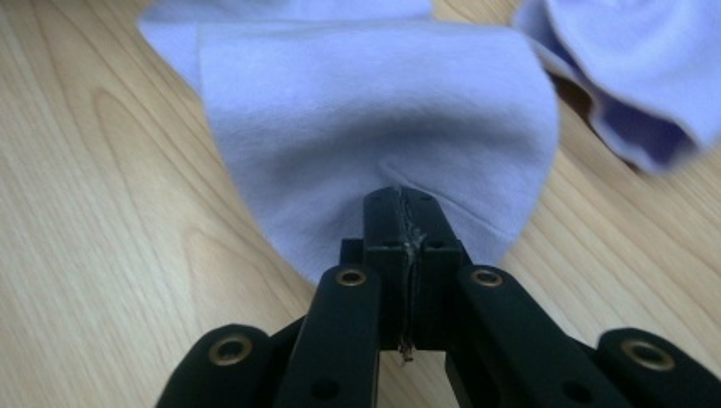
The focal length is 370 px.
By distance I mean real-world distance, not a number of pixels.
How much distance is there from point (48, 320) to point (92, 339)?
0.043 feet

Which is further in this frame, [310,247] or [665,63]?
[665,63]

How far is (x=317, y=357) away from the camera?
5.2cm

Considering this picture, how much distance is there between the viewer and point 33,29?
12.8cm

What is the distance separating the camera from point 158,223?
11.0 cm

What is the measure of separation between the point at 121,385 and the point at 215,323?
0.088 ft

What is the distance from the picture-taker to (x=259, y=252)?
11.0 cm

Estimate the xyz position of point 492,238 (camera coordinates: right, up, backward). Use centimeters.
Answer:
(3.3, -0.9, -9.2)

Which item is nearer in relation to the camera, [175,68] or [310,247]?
[310,247]

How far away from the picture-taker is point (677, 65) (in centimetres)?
11.7

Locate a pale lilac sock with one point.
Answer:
(374,109)

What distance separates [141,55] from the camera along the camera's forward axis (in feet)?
0.42

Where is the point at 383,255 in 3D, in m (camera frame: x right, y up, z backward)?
(0.005, -0.010, -0.074)

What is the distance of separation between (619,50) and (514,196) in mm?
77

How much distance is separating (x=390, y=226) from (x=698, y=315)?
0.360 feet

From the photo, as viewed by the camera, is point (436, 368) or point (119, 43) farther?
point (119, 43)

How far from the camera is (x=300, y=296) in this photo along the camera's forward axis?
4.12 inches

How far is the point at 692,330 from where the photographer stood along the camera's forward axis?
0.11 metres
